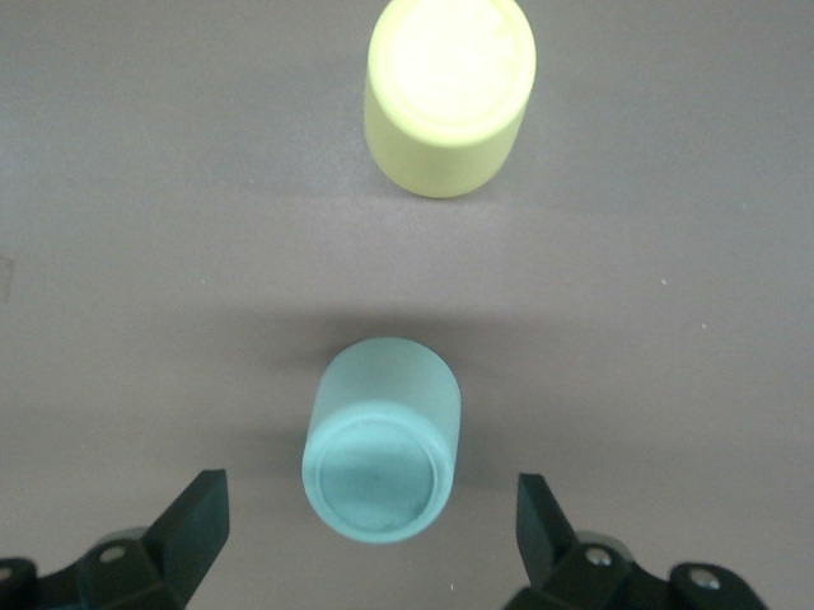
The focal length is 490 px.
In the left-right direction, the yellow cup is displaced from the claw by 24 millimetres to the right.
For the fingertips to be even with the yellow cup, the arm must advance 15 millimetres.
